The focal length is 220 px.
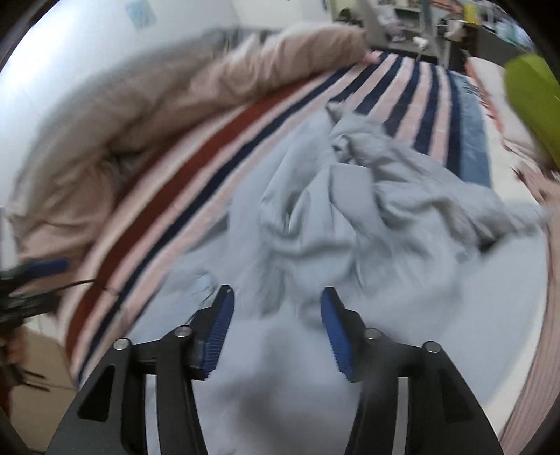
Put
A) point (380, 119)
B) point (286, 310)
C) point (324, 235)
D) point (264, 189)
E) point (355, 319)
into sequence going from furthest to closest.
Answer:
point (380, 119), point (264, 189), point (286, 310), point (324, 235), point (355, 319)

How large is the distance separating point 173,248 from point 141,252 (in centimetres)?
7.0

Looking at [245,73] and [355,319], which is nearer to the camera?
[355,319]

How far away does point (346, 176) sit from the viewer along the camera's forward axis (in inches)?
7.34

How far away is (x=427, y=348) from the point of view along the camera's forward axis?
6.5 centimetres

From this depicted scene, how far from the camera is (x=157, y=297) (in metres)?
0.246

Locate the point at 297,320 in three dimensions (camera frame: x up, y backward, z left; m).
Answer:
(-0.076, -0.186, -0.020)

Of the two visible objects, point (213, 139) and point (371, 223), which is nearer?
point (371, 223)

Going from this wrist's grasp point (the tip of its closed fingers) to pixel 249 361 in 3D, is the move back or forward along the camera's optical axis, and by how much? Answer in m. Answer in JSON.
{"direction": "forward", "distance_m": 0.045}

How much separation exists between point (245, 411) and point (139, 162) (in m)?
0.572

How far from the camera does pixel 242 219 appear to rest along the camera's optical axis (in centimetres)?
22.3

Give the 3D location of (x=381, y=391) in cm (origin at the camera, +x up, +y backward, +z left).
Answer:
(-5.1, -5.1, -3.5)

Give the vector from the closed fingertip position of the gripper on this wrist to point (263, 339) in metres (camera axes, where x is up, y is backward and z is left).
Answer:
(-0.058, -0.053, 0.012)

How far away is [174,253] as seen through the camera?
0.926 feet

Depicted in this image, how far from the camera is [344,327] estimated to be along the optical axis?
8.3 centimetres

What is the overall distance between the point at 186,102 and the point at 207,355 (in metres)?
0.520

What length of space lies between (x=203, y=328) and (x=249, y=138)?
1.238 ft

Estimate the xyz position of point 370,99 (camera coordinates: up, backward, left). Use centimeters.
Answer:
(31.1, -37.8, -21.4)

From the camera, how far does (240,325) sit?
196mm

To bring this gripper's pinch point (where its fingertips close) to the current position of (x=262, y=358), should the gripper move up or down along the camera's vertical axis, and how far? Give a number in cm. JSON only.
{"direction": "down", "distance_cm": 7.4}

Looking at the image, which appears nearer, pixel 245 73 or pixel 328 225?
pixel 328 225

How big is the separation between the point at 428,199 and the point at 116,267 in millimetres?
463

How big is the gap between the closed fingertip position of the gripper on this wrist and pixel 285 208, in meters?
0.082

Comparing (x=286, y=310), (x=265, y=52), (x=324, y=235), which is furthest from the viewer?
(x=265, y=52)

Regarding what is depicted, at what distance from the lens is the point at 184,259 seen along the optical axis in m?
0.257

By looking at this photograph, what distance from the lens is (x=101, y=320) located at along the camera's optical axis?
0.838 feet

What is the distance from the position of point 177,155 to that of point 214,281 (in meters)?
0.338
